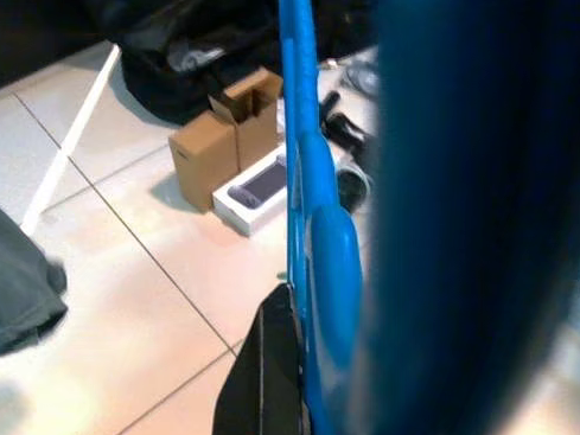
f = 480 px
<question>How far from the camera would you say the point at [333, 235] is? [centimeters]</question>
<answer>Approximately 7.3 cm</answer>
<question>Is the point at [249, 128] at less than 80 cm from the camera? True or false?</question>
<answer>False</answer>
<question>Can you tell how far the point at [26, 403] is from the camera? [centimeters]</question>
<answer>Approximately 79.2 cm</answer>
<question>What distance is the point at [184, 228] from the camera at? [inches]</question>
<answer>Approximately 40.3 in</answer>
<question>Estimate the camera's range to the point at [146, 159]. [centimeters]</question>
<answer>Approximately 114.3 cm</answer>
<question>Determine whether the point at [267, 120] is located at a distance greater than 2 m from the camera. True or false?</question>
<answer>False</answer>
